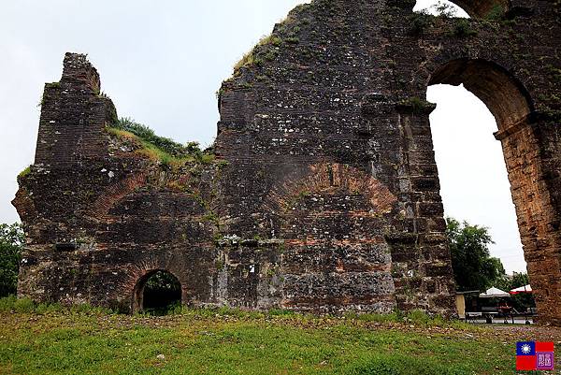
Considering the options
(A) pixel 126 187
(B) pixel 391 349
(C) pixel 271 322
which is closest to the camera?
(B) pixel 391 349

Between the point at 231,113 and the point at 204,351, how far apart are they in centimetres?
650

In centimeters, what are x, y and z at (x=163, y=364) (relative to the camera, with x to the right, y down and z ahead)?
(-160, 241, 623)

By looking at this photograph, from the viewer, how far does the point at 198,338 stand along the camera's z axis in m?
7.49

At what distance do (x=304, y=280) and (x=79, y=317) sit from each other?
4762 mm

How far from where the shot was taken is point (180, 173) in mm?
11195

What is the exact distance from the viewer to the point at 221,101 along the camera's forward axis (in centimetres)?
1175

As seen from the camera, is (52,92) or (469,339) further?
(52,92)

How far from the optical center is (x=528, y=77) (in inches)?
510

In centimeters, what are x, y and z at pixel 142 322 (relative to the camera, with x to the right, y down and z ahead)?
(-266, 260, 881)

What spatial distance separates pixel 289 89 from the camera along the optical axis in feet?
39.3

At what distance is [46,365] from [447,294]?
27.6 feet

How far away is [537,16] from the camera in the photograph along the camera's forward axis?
1372 centimetres

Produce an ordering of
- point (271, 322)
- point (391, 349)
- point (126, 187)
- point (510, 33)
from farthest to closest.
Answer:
point (510, 33), point (126, 187), point (271, 322), point (391, 349)

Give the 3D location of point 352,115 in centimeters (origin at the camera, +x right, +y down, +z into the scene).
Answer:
(187, -188, 1194)

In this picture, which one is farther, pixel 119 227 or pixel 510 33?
pixel 510 33

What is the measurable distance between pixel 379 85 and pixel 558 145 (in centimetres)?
521

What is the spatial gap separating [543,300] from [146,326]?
10236mm

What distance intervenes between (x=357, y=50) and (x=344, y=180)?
12.7 feet

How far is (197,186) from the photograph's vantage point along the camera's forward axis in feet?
36.5

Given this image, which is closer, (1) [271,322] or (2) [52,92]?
(1) [271,322]

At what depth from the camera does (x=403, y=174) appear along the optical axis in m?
11.6

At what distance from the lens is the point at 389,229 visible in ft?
36.1
